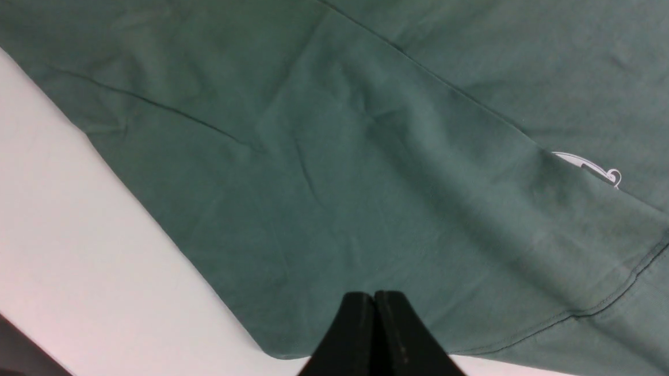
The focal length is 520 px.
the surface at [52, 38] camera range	0.36 m.
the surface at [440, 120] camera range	0.32 m.
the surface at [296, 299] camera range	0.31 m.
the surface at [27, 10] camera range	0.36 m.
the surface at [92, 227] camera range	0.34 m.
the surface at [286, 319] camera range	0.31 m.
